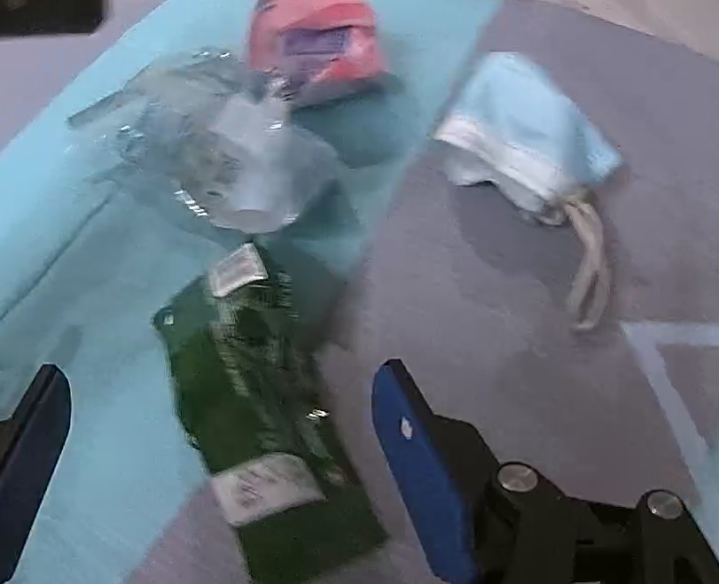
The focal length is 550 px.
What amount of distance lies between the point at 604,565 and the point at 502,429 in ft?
0.389

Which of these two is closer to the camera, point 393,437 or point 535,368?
point 393,437

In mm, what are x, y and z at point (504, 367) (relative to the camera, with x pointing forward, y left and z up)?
(208, -57, -30)

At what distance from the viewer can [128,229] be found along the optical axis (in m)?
0.255

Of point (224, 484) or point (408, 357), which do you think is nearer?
point (224, 484)

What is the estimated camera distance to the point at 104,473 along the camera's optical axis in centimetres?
19.1

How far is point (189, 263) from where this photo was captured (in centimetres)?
24.2

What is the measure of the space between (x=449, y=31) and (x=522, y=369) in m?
0.216

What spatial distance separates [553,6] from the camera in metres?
0.317

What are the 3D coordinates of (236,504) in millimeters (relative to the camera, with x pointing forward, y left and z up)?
(143, 32, -60)

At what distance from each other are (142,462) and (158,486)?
1.3 cm

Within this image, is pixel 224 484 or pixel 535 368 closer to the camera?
pixel 224 484

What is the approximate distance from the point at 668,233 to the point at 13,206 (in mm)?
353

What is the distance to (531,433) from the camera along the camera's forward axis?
194mm

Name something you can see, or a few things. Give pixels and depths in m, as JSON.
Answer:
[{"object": "play mat", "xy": [656, 447], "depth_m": 0.185}, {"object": "green wrapper", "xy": [275, 436], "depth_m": 0.154}]

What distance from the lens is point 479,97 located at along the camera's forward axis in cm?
21.9

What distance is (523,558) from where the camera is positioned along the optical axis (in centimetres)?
7.1

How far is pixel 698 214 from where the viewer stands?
0.231 meters
